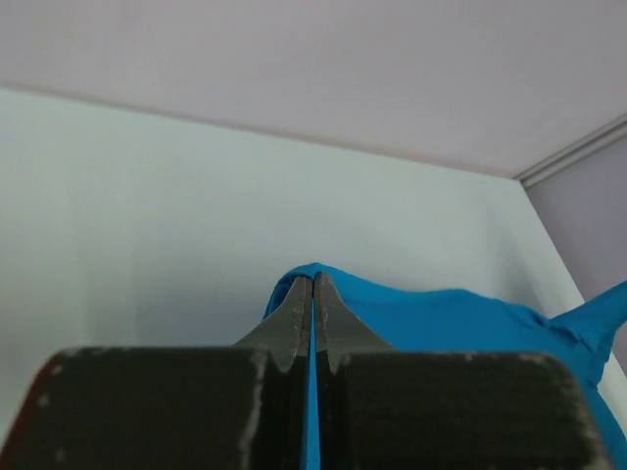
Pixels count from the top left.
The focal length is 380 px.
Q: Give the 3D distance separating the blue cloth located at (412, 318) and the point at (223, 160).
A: Measured in 3D, the distance from the blue cloth located at (412, 318) to the point at (223, 160) is 22.2cm.
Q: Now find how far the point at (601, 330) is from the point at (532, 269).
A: The point at (532, 269) and the point at (601, 330) are 15.1cm apart.
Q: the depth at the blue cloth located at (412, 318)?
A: The range from the camera to the blue cloth located at (412, 318) is 36.0cm.
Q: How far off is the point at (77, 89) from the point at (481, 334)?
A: As the crow flies, the point at (481, 334) to the point at (77, 89) is 42.5cm.
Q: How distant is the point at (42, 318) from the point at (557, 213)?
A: Going straight from the point at (557, 213) to the point at (42, 318) covers 84.1cm.
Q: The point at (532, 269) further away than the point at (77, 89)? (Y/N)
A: Y
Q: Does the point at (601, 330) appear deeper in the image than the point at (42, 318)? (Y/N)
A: Y
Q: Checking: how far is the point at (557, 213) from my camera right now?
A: The image puts the point at (557, 213) at a depth of 75.4cm.
